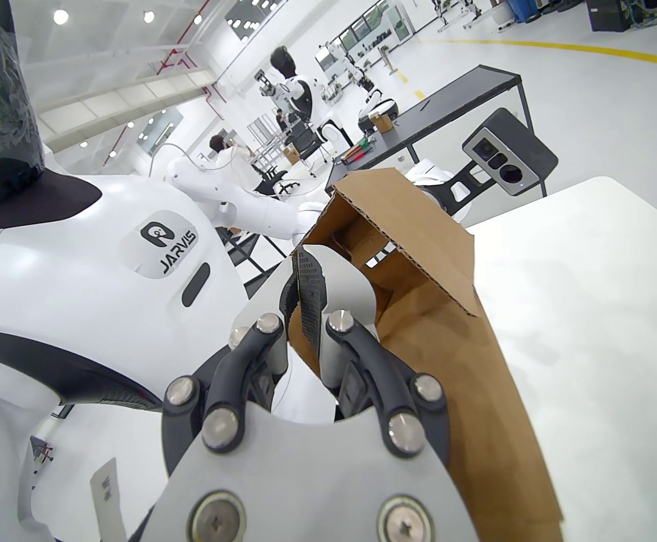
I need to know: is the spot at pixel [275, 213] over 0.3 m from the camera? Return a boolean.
True
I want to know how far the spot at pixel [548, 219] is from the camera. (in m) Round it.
0.6 m.
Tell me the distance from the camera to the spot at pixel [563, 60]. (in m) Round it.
2.2 m.
